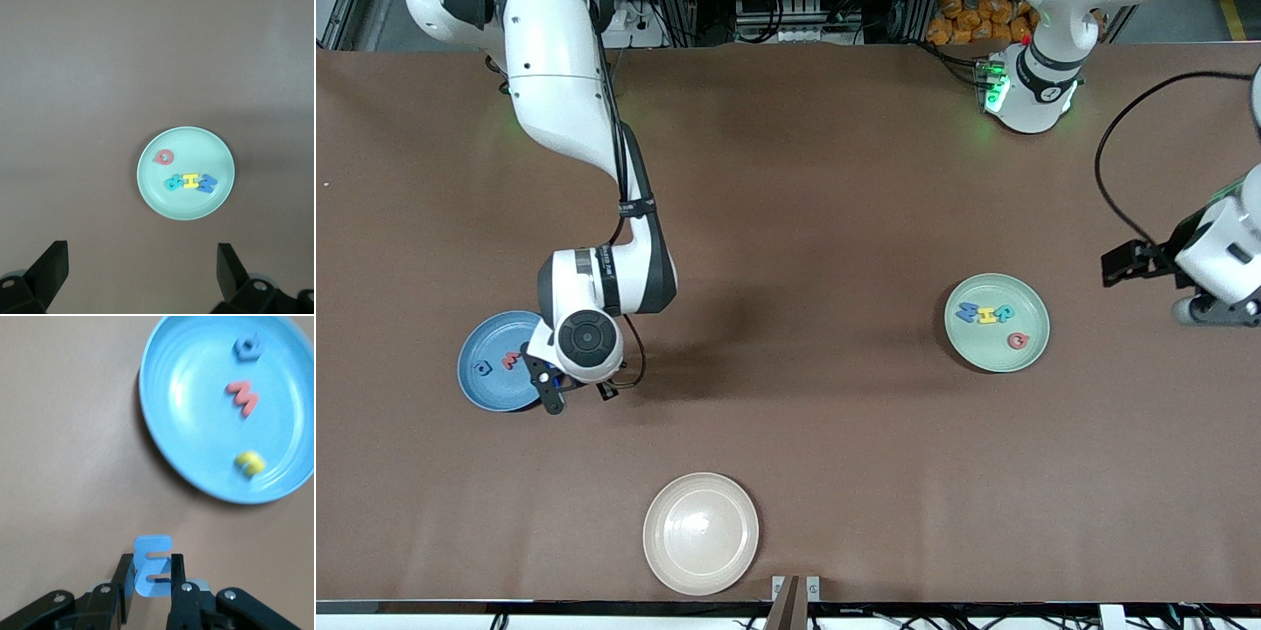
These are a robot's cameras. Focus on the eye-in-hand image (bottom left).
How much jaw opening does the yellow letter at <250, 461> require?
About 0.016 m.
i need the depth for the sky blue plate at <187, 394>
About 0.239 m.
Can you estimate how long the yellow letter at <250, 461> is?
About 0.024 m.
